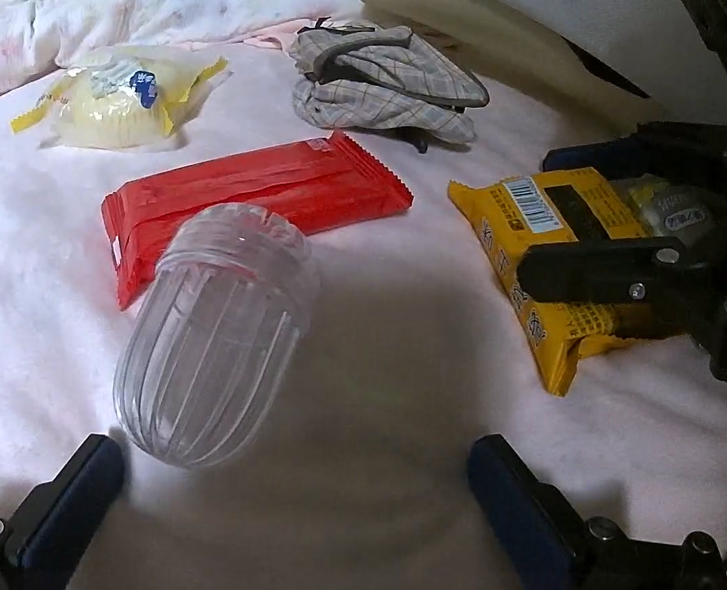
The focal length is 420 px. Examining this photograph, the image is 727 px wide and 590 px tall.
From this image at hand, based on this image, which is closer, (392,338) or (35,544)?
(35,544)

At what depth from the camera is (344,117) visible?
178 mm

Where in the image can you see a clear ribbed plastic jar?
(214, 344)

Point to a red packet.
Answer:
(255, 201)

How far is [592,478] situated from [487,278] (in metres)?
0.074

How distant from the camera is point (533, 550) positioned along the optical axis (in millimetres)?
74

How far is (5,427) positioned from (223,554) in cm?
8.6

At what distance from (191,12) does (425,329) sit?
0.301 m

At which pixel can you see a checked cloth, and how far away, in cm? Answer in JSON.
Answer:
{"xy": [385, 81], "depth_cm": 17.2}

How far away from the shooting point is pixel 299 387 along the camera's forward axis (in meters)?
0.108

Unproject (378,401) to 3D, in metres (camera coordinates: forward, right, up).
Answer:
(0.109, 0.004, -0.028)

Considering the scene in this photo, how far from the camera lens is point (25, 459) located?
0.296 ft

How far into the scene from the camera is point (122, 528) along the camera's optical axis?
8.2 cm

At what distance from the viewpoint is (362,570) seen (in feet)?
0.282

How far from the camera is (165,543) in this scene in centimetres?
8.2

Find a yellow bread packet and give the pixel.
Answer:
(125, 102)

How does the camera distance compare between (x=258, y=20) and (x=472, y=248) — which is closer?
(x=472, y=248)

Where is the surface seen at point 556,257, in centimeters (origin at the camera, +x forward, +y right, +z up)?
(11.1, 5.6, 1.1)

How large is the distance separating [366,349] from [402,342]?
1.1 cm

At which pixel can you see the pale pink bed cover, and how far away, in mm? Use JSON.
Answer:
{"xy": [371, 529], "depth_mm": 92}

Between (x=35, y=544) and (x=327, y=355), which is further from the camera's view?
(x=327, y=355)

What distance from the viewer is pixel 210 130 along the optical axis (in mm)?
184

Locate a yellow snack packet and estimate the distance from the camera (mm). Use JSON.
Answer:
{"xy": [504, 215], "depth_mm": 141}
